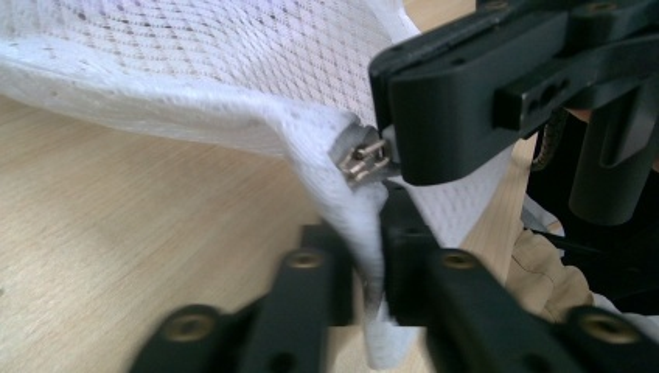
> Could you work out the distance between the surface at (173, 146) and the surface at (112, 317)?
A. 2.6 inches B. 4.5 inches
A. 2.6 inches
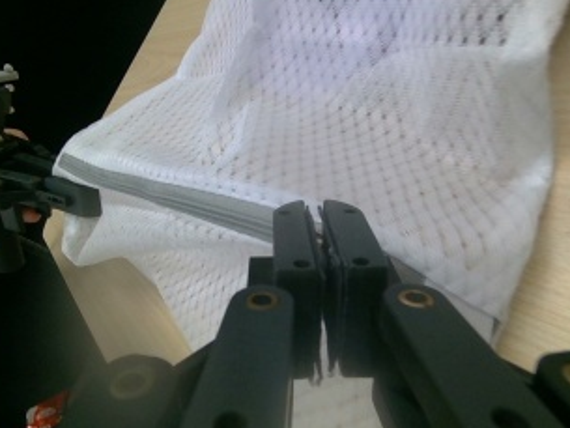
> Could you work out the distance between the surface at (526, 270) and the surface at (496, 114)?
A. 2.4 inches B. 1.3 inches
A. 2.4 inches
